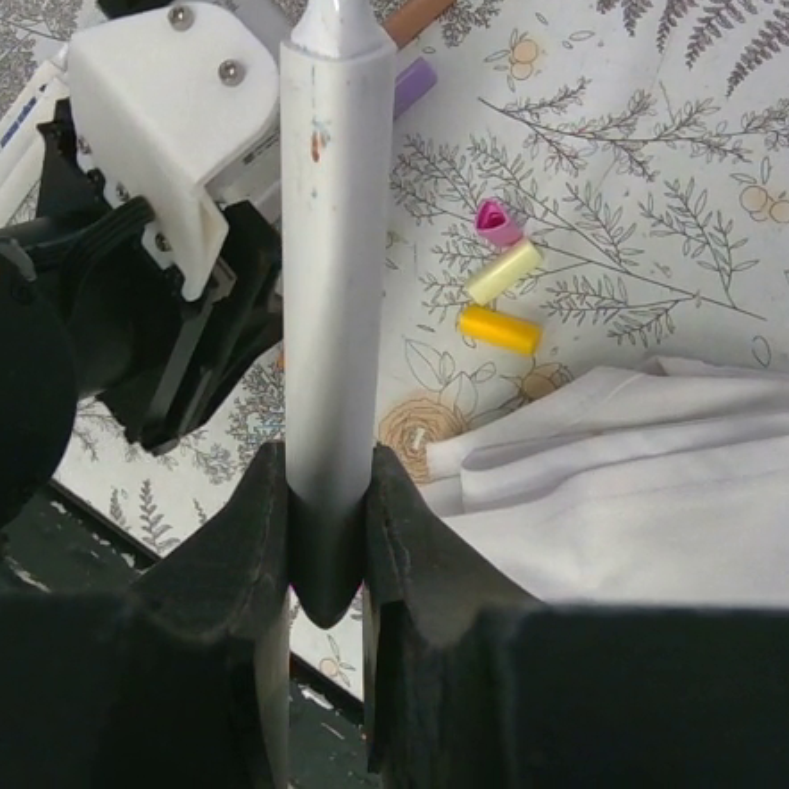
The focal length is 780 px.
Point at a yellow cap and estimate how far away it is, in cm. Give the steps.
Pixel: (509, 332)
Endpoints: (458, 317), (540, 342)
Apparent span = √((540 − 458)² + (342 − 317)²) = 86 px
Real span ≈ 3.3 cm
Depth = focal length × real span ÷ apparent span = 780 × 3.3 ÷ 86 = 29.9 cm
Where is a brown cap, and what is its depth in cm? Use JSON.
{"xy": [431, 2], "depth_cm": 31.8}
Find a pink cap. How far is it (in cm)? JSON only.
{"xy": [498, 231], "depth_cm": 28.4}
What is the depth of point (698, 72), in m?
0.283
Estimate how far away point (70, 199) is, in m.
0.236
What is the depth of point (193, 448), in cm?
36.4
